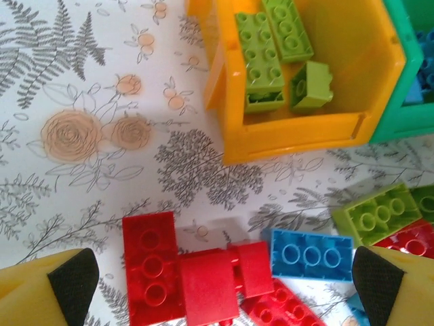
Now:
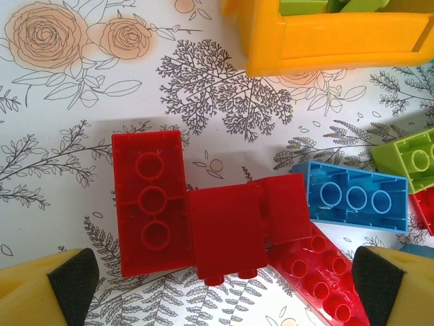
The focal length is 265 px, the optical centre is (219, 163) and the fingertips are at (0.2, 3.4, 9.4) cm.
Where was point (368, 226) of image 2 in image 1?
[321, 278]
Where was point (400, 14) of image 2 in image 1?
[335, 115]
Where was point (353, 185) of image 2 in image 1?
[309, 246]
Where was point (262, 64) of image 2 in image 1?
[233, 157]
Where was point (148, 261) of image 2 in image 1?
[149, 315]
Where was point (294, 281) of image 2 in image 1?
out of view
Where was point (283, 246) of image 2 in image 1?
[254, 298]
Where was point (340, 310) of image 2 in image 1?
out of view
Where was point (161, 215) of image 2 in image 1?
[159, 278]
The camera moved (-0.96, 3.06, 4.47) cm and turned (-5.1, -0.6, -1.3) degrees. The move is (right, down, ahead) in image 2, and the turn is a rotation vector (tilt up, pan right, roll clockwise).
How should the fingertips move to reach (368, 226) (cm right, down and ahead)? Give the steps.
In image 1: (321, 278)
Lens distortion: small
Without the rotation = (321, 278) rotated by (5.1, 0.6, 1.3) degrees = (318, 254)
Parallax in x = 318 - 368 = -50 px
Pixels from centre = 318 - 219 = 99 px
Depth = (focal length * move right - pixels from centre * move ahead) / parallax = (265 * (-0.96) - 99 * 4.47) / (-50) = (-254.4 - 442.53) / (-50) = -696.93 / (-50) = 13.9 cm
Right of the camera = (x - centre x) * depth / focal length = (368 - 219) * 13.9 / 265 = 7.8 cm
Down from the camera = (y - centre y) * depth / focal length = (226 - 163) * 13.9 / 265 = 3.3 cm
Offset = (right, down, depth) - fingertips = (7.8, 3.3, 13.9) - (0.2, 3.4, 9.4) = (7.6, -0.1, 4.5) cm
Is that point where the fingertips would close? no
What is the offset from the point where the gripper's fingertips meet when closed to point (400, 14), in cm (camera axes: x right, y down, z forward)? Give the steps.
In image 1: (335, 115)
Lens distortion: small
Without the rotation = (335, 115) rotated by (5.1, 0.6, 1.3) degrees = (342, 93)
Parallax in y = 93 - 14 = 79 px
Pixels from centre = 93 - 163 = -70 px
Depth = (focal length * move down - pixels from centre * move ahead) / parallax = (265 * 3.06 - (-70) * 4.47) / 79 = (810.9 - (-312.9)) / 79 = 1123.8 / 79 = 14.2 cm
Right of the camera ~ 9.8 cm
Down from the camera ~ -8.1 cm
Offset = (right, down, depth) - fingertips = (9.8, -8.1, 14.2) - (0.2, 3.4, 9.4) = (9.6, -11.5, 4.8) cm
Is that point where the fingertips would close? no
